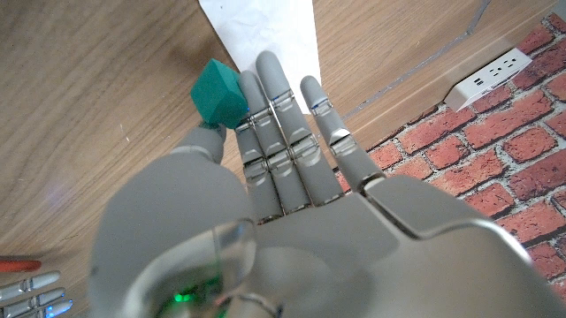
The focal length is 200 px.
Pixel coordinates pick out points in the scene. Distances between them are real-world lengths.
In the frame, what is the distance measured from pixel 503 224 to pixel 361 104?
0.445 metres

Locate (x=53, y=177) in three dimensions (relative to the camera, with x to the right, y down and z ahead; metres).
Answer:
(-0.216, 0.011, 0.189)

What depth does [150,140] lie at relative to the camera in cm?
20.4

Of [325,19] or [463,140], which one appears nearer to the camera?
[325,19]

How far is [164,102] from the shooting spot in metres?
0.176

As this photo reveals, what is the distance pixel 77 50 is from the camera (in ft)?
0.400

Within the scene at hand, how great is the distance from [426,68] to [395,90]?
0.056m

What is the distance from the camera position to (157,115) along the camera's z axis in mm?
184

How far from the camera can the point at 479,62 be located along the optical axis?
0.438 m

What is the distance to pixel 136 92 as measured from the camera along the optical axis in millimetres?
158

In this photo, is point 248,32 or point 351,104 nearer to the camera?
point 248,32

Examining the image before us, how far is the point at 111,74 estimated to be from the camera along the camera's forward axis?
14.0cm

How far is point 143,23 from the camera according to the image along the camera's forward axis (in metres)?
0.125

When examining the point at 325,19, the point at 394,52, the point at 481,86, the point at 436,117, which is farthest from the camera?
the point at 436,117

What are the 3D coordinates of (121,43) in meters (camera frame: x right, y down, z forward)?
(-0.102, -0.072, 0.128)

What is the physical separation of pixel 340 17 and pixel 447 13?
0.178 meters

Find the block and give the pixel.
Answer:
(217, 93)

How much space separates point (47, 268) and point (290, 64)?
1.600 ft

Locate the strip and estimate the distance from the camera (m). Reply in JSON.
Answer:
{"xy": [268, 28], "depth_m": 0.160}
